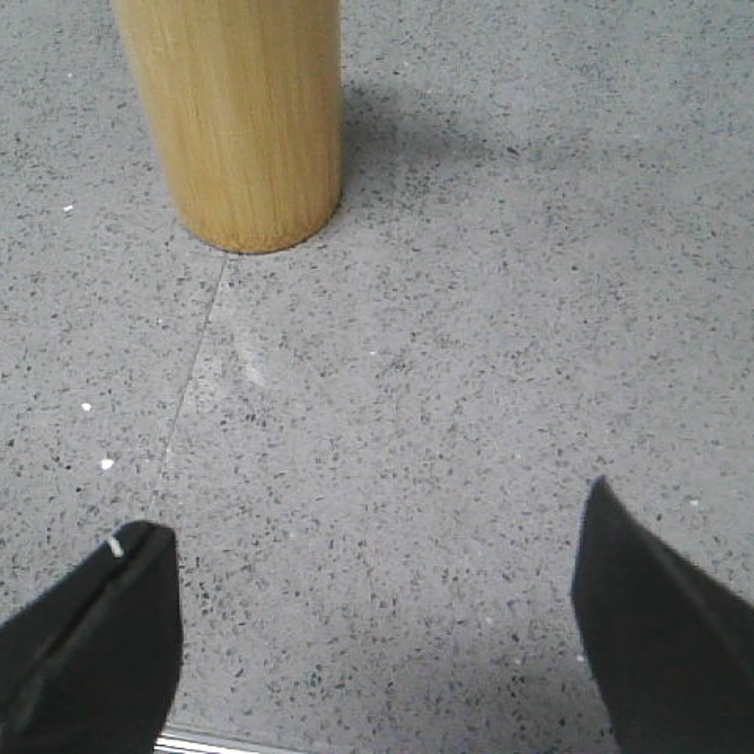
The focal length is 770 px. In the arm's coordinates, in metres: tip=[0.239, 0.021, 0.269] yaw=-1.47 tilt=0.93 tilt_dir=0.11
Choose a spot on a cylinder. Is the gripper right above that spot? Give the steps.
Cylinder: at (239, 77)
Spot straight below the gripper: (389, 725)
Error right in the picture ≈ -0.044 m
Error up in the picture ≈ 0.189 m
Picture right, in the arm's axes = (cos(yaw), sin(yaw)) = (cos(-1.47), sin(-1.47)) = (0.101, -0.995)
Picture up, in the arm's axes = (-sin(yaw), cos(yaw)) = (0.995, 0.101)
Move = error right · picture right + error up · picture up = -0.044 · (0.101, -0.995) + 0.189 · (0.995, 0.101) = (0.184, 0.063) m
New position = tip + move = (0.239, 0.021) + (0.184, 0.063) = (0.423, 0.084) m
Distance to move = √(0.184² + 0.063²) = 0.194 m
Lined up (within 0.02 m)? 0.194 ≥ 0.02, so no
